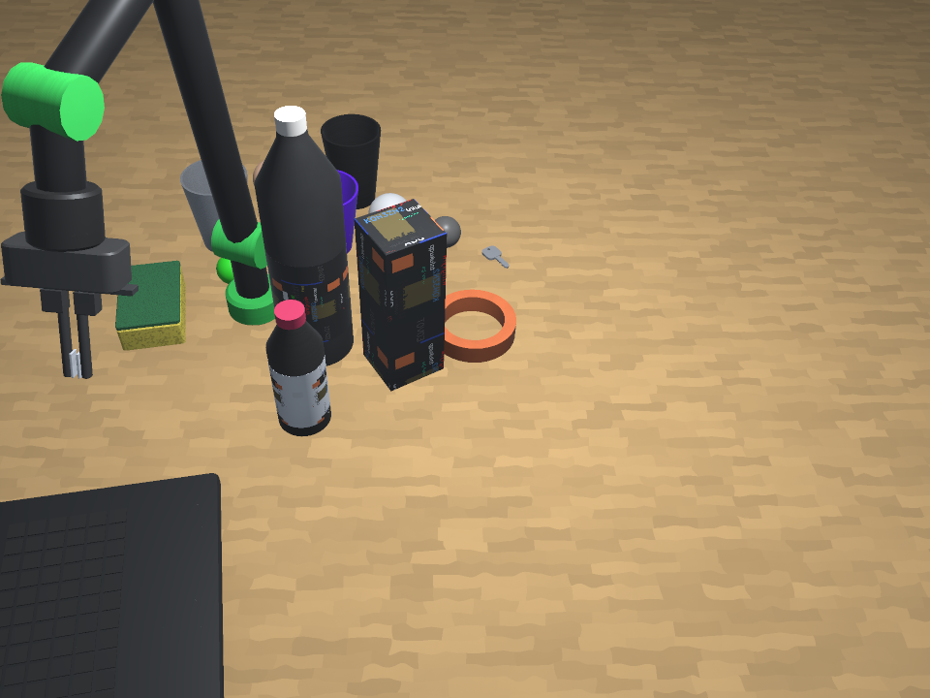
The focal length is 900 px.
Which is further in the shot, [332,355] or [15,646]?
[332,355]

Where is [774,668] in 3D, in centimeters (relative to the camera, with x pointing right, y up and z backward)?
(28.1, -29.0, -81.4)

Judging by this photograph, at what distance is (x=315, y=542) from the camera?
89.1cm

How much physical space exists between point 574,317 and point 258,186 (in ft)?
1.422

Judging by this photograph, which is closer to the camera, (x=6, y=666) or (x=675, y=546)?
(x=6, y=666)

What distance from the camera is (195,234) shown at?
122.2 centimetres

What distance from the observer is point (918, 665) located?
2.693 feet

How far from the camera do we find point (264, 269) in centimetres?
107.2

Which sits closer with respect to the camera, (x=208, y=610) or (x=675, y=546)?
(x=208, y=610)

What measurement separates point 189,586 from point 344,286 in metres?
0.357

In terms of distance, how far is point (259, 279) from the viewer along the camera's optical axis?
3.508 feet

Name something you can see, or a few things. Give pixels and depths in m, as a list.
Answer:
- cup (355, 156): 1.198 m
- key (494, 255): 1.206 m

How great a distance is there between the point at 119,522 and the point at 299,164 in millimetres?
395

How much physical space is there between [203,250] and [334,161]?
0.696 ft

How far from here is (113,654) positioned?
0.789 m

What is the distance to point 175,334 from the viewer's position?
41.79 inches

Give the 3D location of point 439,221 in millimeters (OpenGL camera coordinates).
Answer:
(-34, 170, -1193)

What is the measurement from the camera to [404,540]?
2.938ft
